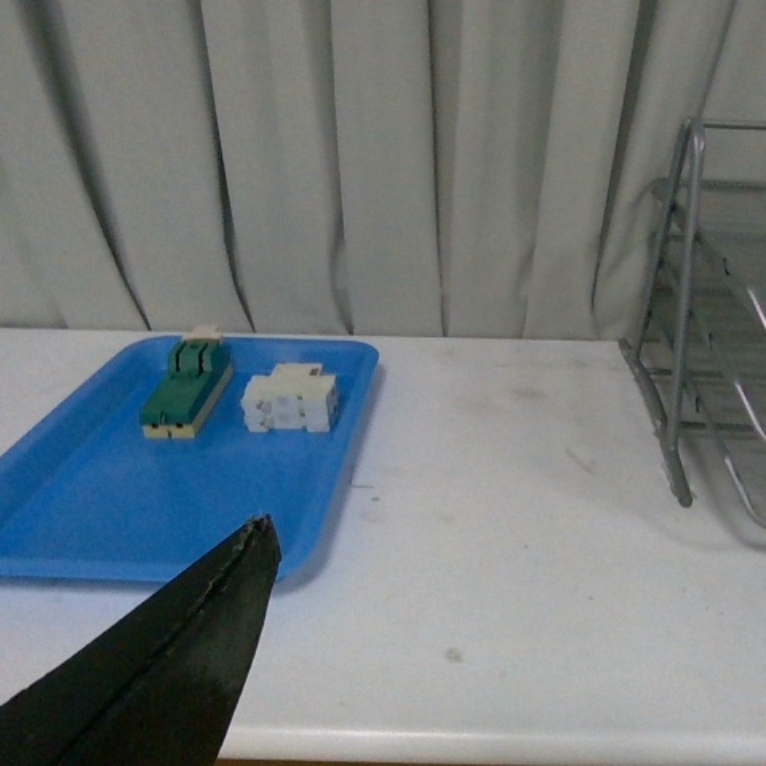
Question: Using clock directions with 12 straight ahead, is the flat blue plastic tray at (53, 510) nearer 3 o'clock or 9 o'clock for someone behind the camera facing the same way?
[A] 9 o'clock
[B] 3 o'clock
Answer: A

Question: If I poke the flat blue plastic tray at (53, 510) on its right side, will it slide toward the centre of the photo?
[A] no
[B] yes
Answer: A

